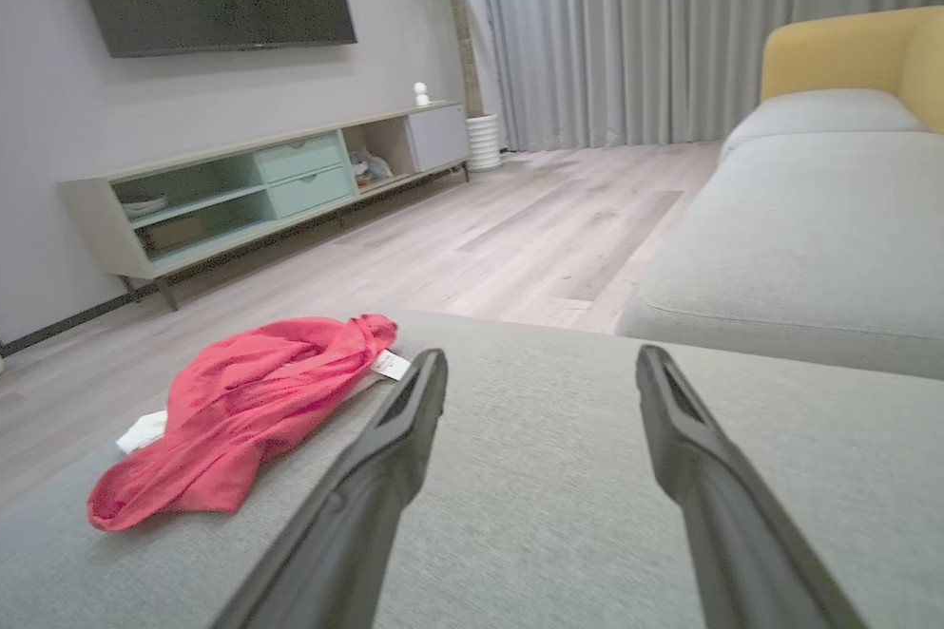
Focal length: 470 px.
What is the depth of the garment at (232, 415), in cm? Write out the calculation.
Real size ≈ 23.3 cm
Edge pixels: (119, 531), (329, 318)
Apparent size = √((329 − 119)² + (531 − 318)²) = 299 px
Distance = focal length × real size / apparent size = 470 × 23.3 / 299 = 36.6 cm
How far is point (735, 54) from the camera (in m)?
3.05
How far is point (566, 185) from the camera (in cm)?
266.7
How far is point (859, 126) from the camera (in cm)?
137.6
